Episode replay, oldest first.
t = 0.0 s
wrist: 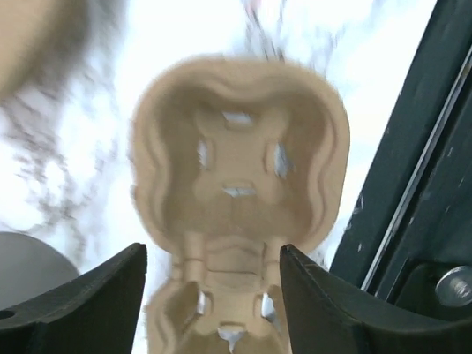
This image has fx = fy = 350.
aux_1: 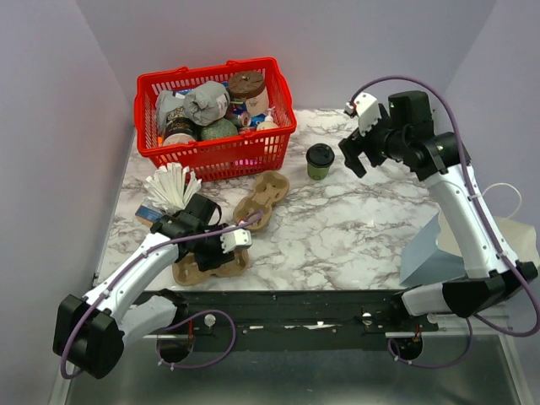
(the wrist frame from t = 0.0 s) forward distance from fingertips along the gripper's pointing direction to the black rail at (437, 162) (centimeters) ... 7.4
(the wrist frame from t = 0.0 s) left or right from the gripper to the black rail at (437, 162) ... right
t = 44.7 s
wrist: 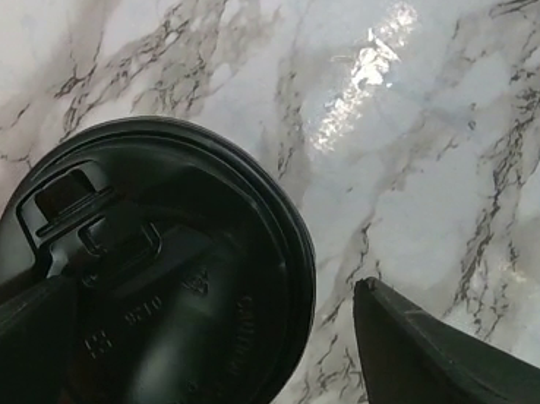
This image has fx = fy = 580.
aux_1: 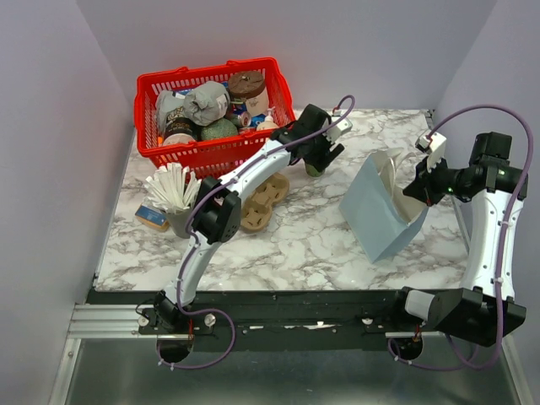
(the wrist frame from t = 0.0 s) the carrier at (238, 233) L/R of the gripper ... right
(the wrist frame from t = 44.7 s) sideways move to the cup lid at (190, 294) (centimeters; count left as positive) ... 0.6
